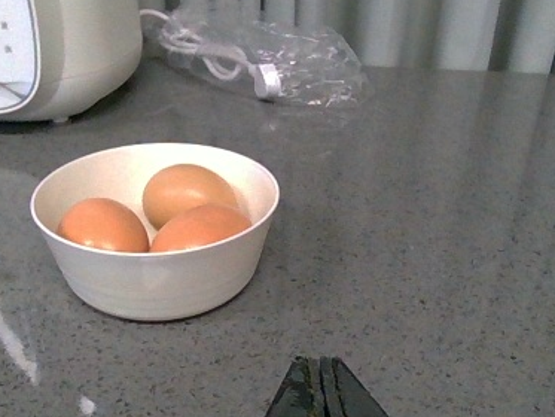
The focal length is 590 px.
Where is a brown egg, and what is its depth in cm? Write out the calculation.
Position in the image: (100, 222)
Opposite edges: (64, 217), (144, 230)
Span in pixels = sqrt((144 - 64)^2 + (230 - 217)^2) = 81 px
Physical span: about 3.9 cm
Distance from the camera = focal length * physical span / span in pixels = 590 * 3.9 / 81 = 28.4 cm
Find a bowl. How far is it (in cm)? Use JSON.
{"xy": [176, 285], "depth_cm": 25.6}
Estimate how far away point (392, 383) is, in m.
0.247
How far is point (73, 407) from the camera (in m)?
0.233
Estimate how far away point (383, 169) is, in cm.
43.7
